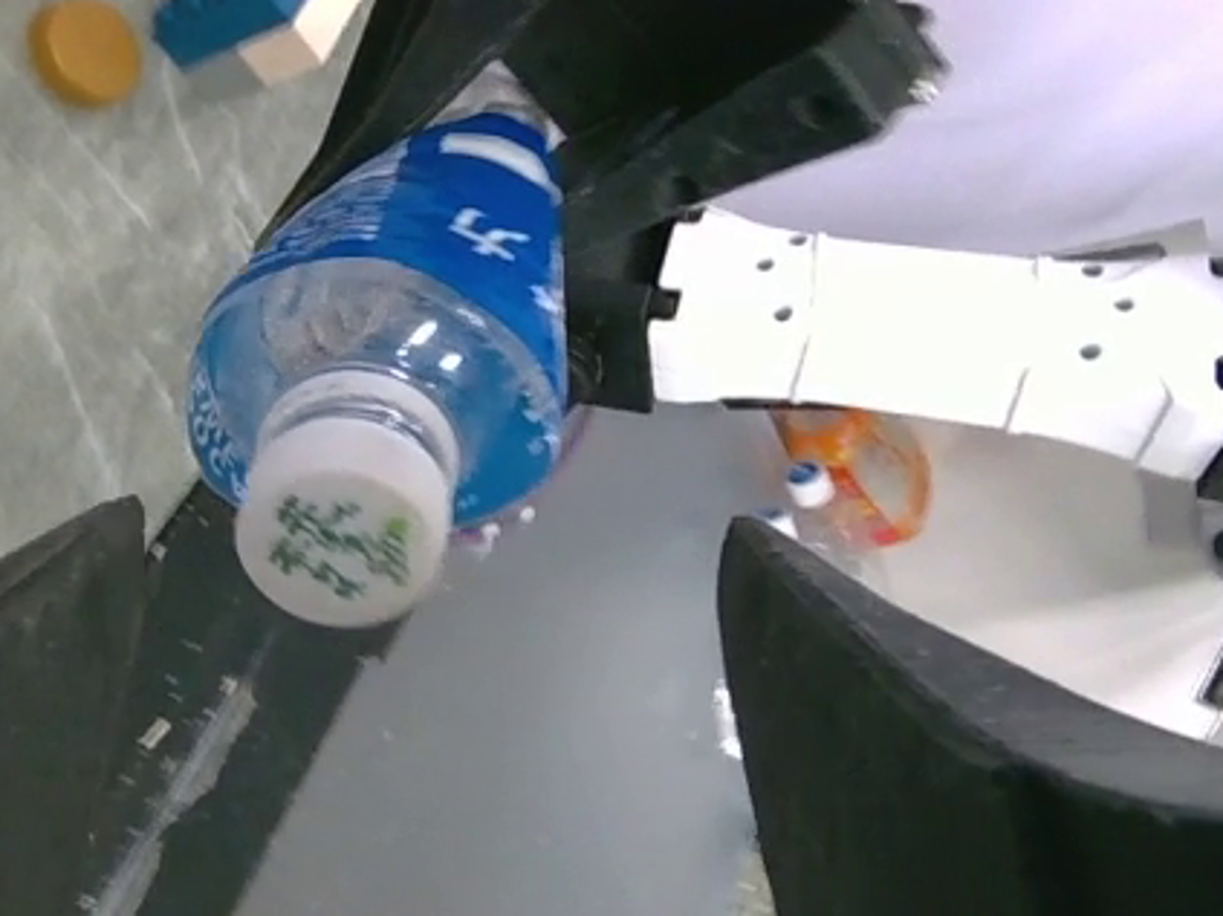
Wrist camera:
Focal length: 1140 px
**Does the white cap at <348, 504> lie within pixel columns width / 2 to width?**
no

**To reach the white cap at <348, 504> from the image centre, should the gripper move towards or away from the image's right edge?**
away from

